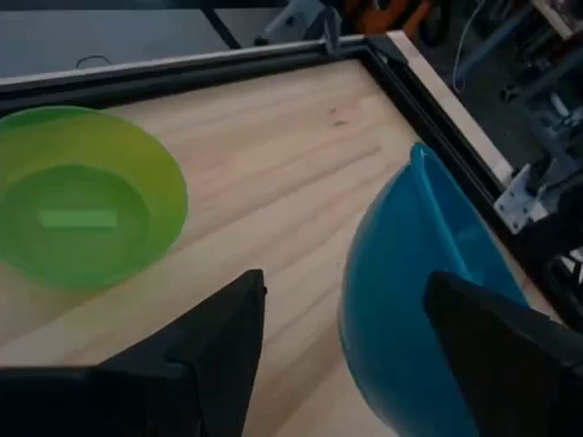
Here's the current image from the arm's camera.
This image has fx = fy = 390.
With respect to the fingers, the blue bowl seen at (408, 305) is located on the right.
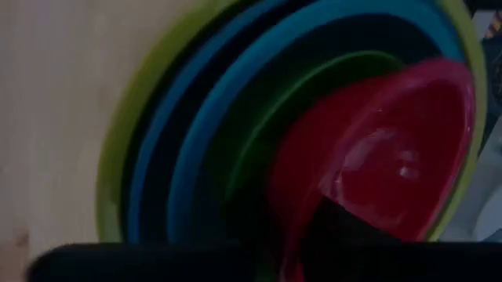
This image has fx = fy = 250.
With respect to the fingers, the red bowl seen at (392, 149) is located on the right.
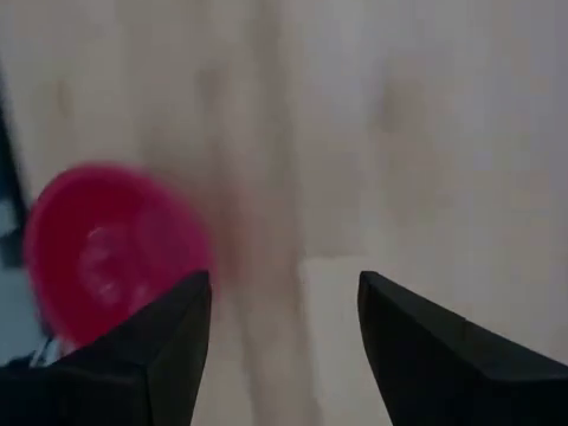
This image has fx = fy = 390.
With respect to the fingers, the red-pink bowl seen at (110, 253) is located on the left.
